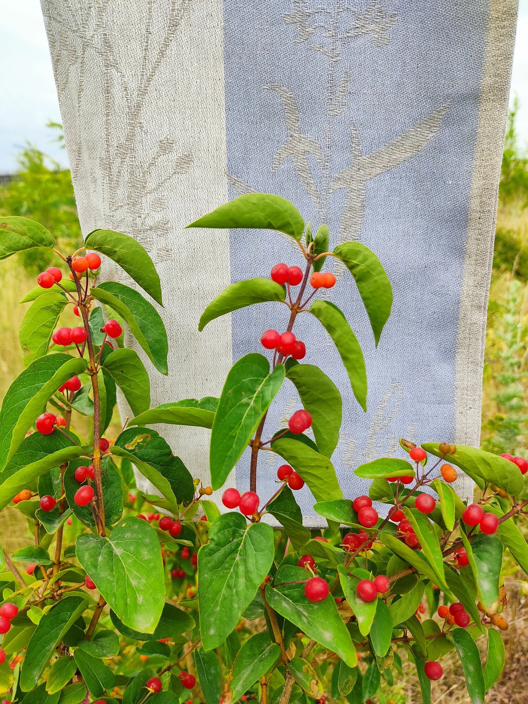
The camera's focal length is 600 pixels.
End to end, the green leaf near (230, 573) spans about 5 centimeters.
